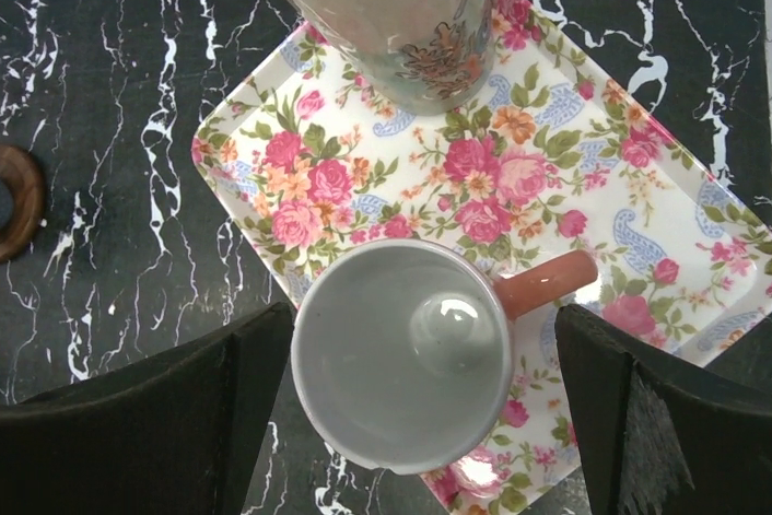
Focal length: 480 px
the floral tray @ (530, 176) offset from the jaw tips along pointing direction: 12.2 centimetres.
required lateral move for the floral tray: Right.
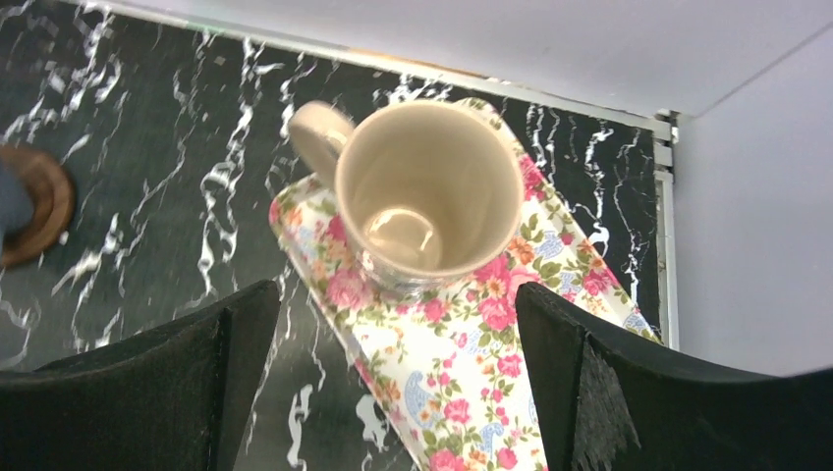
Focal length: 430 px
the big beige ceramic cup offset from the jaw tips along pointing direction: 13.3 centimetres.
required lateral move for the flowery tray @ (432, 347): Right.
